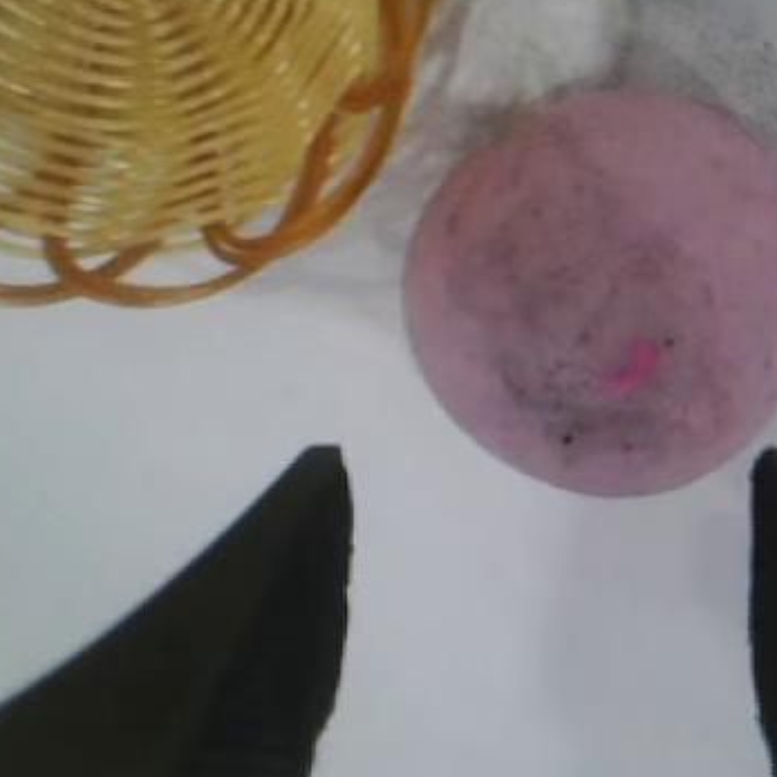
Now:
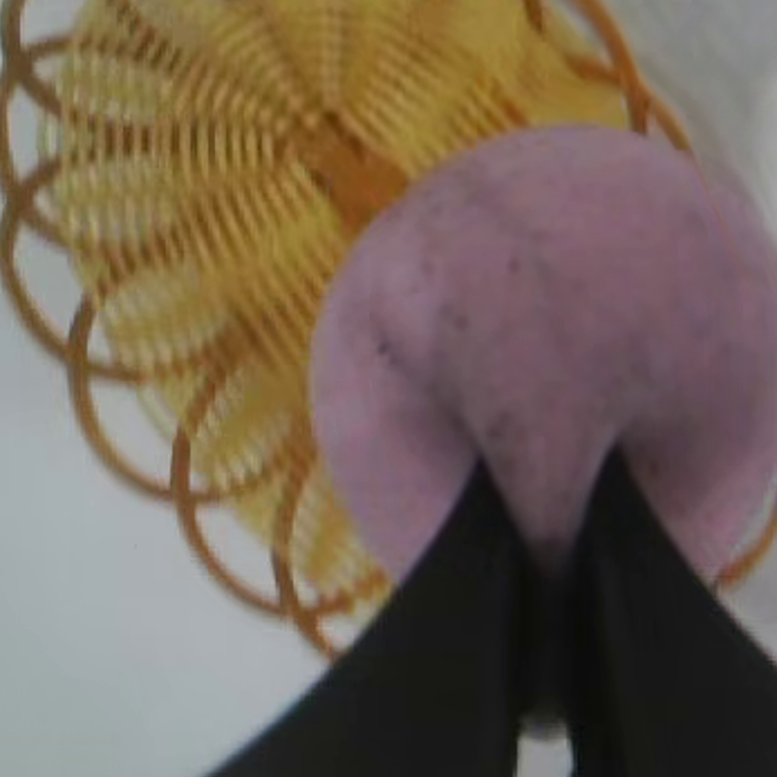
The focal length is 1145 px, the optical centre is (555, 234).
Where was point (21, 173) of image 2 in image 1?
out of view
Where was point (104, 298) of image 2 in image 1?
out of view
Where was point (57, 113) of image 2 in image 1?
out of view
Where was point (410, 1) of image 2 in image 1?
out of view
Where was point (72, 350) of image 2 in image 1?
out of view
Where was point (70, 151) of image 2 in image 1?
out of view
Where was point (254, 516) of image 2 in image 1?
out of view
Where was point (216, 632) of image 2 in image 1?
out of view
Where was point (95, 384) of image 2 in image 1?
out of view
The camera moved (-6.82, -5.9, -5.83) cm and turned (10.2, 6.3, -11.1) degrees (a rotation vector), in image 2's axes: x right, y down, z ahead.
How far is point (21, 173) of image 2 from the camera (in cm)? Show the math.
Same point in image 1: out of view, so can't triangulate
Estimated depth ≈ 21.8 cm
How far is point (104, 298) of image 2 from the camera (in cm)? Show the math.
Same point in image 1: out of view, so can't triangulate
Estimated depth ≈ 21.8 cm
